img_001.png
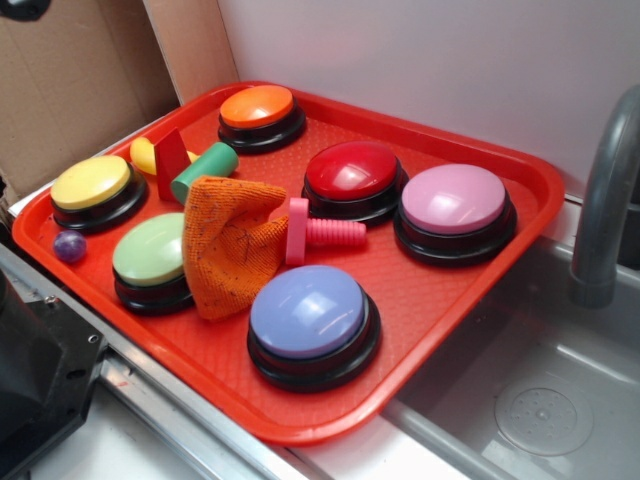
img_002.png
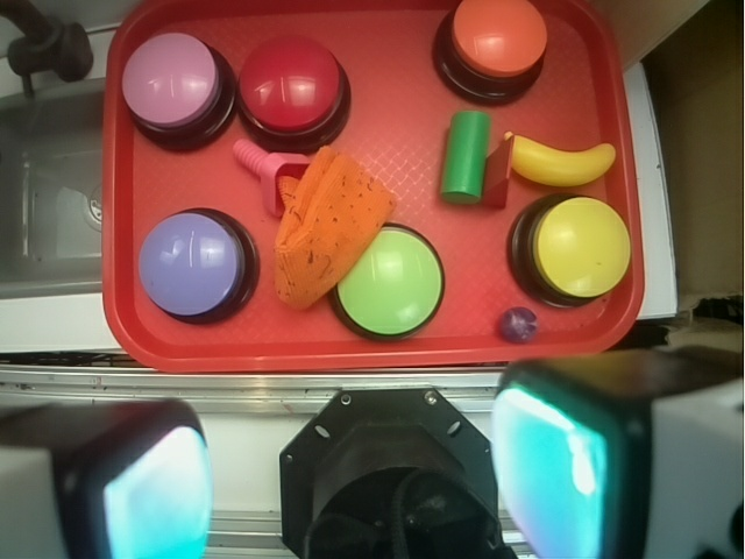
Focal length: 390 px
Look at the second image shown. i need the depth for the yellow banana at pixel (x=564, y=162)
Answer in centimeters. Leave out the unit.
27.7
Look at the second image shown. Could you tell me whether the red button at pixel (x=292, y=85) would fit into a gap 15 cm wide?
yes
